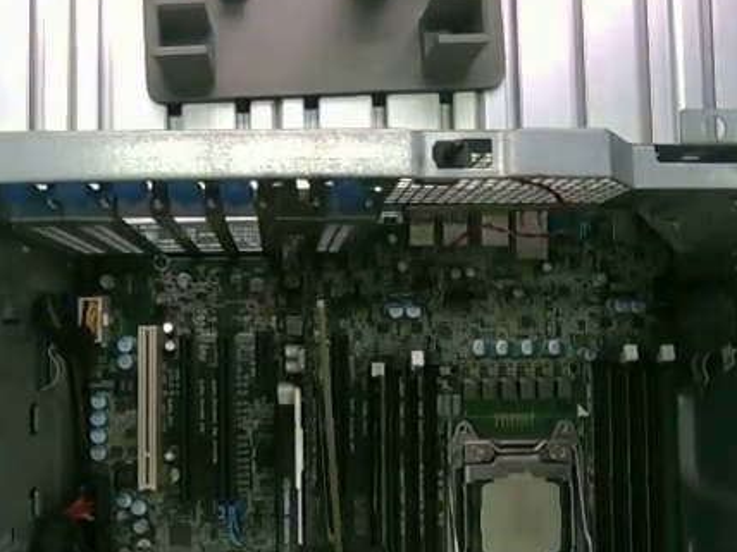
Could you estimate how far the point at x=171, y=14 is from the camera? Tell me briefly.
About 35.6 cm from the camera.
Could you estimate how far the CPU socket at pixel x=520, y=516 is from the camera? Tell me briefly.
About 36.7 cm from the camera.
Could you estimate how far the point at x=210, y=136 is from the camera? Tell me briefly.
About 22.2 cm from the camera.
Could you estimate how far the point at x=81, y=497 is from the camera? Tell me briefly.
About 32.0 cm from the camera.
Could you estimate how far the point at x=188, y=396 is from the camera? Tell me briefly.
About 35.6 cm from the camera.
